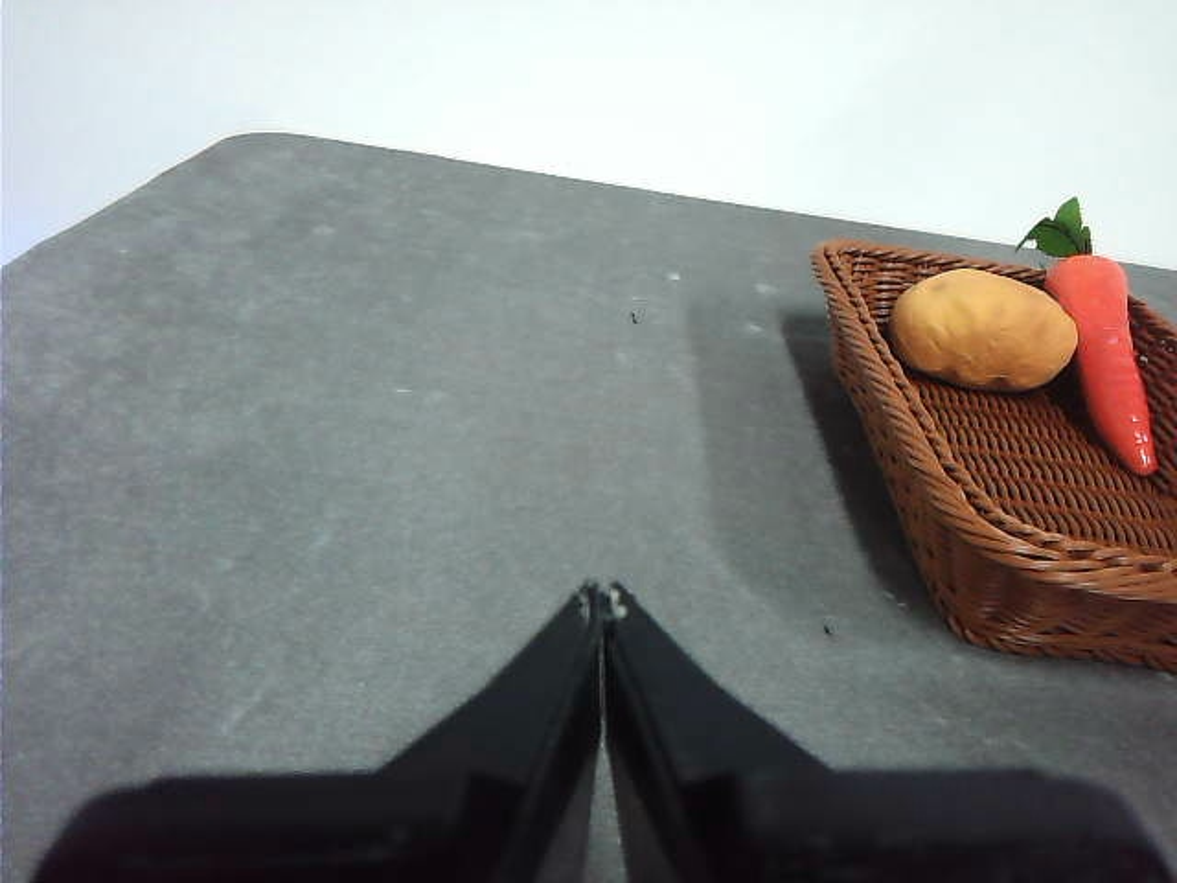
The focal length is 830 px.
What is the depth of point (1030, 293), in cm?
43.9
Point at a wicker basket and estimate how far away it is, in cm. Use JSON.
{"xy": [1043, 547], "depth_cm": 25.8}
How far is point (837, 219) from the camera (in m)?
0.75
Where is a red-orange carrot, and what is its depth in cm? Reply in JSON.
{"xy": [1089, 284], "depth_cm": 45.3}
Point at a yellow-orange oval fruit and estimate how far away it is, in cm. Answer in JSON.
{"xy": [979, 330], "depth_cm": 43.0}
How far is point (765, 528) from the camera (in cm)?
35.0
